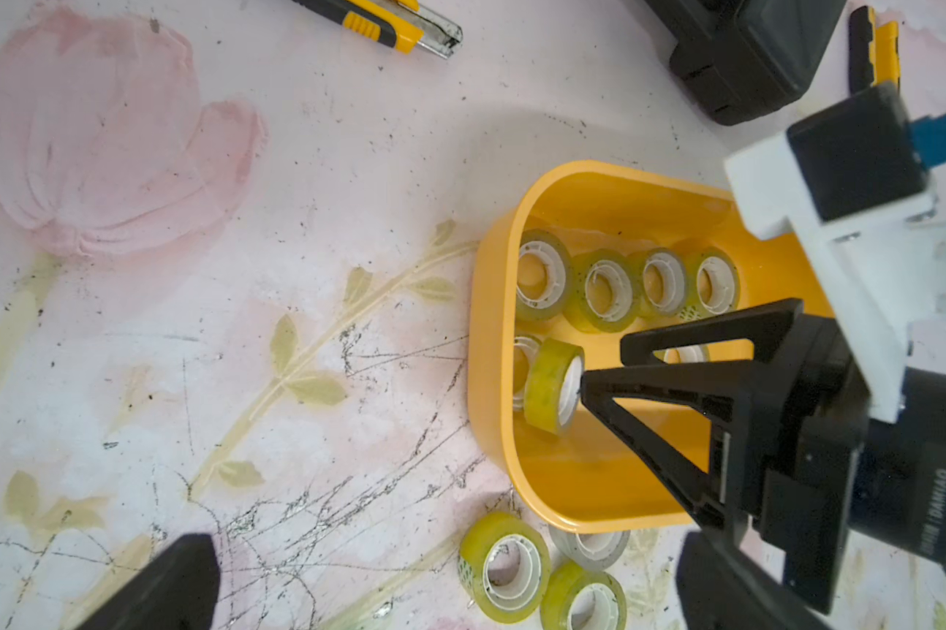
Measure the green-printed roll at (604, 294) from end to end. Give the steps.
Actual span ~ 4.5 cm
Endpoints: (598, 331), (612, 250)
Span in the image = sqrt((612 - 598)**2 + (331 - 250)**2) = 82 px
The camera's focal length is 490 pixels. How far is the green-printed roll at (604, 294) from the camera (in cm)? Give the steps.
Distance from the camera = focal length * actual span / span in the image = 490 * 4.5 / 82 = 26.9 cm
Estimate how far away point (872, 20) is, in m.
0.423
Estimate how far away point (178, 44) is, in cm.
23.1
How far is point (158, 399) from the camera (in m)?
0.218
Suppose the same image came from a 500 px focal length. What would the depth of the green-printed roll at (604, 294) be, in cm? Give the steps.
Distance from the camera = focal length * actual span / span in the image = 500 * 4.5 / 82 = 27.4 cm
